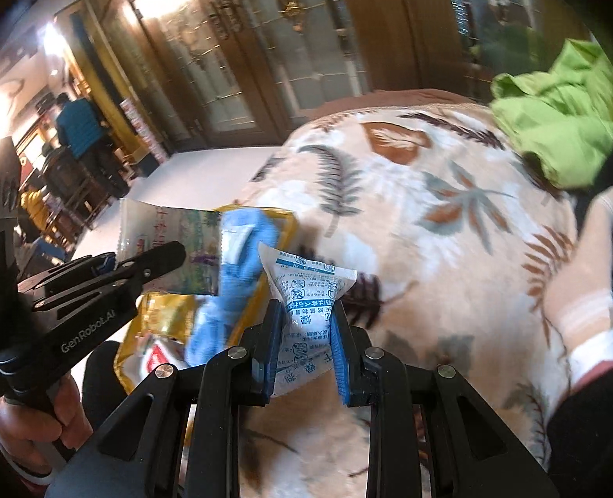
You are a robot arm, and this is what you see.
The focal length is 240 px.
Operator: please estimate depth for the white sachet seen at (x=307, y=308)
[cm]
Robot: 11.5
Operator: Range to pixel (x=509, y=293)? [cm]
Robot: 18.7
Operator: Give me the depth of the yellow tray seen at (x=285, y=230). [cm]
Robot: 27.3
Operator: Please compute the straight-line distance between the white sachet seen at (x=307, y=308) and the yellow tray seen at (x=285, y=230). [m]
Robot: 0.168
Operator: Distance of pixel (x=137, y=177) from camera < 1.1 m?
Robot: No.
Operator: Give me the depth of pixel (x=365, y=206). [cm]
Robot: 30.8
